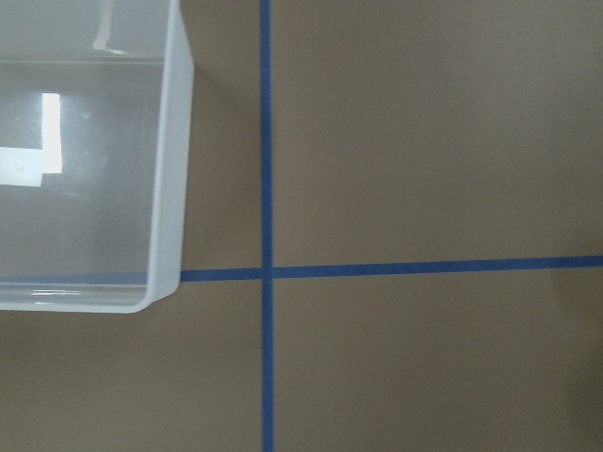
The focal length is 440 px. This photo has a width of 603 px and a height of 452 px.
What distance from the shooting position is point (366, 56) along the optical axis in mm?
423

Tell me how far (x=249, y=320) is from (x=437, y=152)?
234 mm

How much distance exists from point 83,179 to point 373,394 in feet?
1.067

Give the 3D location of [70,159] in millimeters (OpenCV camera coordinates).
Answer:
(-214, -64, 404)

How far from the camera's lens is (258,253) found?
39.6 cm

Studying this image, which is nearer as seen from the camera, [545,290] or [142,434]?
[142,434]

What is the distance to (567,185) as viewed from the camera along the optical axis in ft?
1.349

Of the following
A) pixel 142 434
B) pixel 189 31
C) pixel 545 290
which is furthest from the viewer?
pixel 189 31

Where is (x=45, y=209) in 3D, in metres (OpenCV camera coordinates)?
(-0.233, -0.017, 0.398)

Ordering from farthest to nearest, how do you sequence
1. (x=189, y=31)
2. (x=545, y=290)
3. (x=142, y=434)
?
(x=189, y=31)
(x=545, y=290)
(x=142, y=434)

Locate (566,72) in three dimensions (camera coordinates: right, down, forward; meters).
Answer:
(0.258, -0.152, 0.426)

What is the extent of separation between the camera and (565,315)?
0.395 meters

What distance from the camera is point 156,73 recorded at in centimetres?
41.7

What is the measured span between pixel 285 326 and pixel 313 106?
0.205 metres

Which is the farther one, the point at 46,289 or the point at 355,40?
the point at 355,40

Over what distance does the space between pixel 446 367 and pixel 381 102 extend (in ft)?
0.823

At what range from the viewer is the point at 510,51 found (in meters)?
0.427

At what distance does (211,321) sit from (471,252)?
0.243 meters

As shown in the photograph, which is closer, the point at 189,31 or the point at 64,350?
the point at 64,350

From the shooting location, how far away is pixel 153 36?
0.387 m

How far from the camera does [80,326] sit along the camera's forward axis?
38.4 cm

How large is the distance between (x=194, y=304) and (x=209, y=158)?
5.28 inches

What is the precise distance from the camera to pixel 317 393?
1.252 ft
